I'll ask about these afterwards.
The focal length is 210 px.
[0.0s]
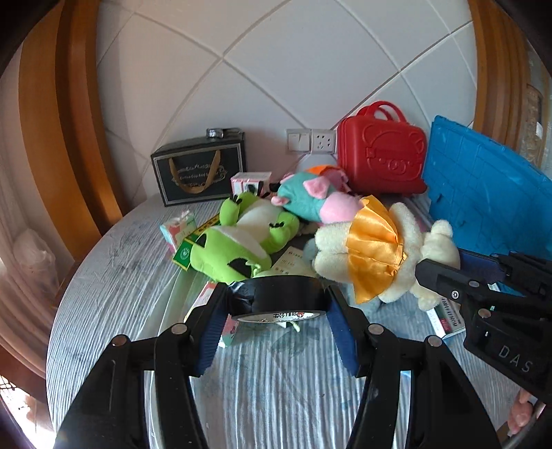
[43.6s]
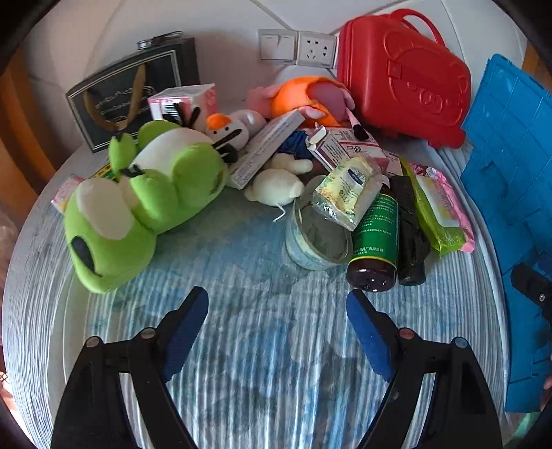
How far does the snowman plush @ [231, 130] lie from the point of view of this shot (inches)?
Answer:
8.2 inches or so.
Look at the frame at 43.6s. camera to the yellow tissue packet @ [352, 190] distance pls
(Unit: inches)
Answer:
The camera is 7.3 inches from the yellow tissue packet @ [352, 190].
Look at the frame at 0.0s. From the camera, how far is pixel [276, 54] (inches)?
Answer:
It's 18.3 inches away.
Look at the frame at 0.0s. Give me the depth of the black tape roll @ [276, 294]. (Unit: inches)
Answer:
Approximately 3.9 inches.
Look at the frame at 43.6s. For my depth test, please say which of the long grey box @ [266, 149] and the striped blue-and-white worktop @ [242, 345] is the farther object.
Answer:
Farther: the long grey box
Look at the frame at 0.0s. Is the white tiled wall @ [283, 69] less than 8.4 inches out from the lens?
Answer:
no
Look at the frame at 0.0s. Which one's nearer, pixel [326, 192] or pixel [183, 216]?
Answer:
That would be pixel [326, 192].
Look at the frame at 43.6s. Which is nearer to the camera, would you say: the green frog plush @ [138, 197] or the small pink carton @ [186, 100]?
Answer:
The green frog plush, it seems.
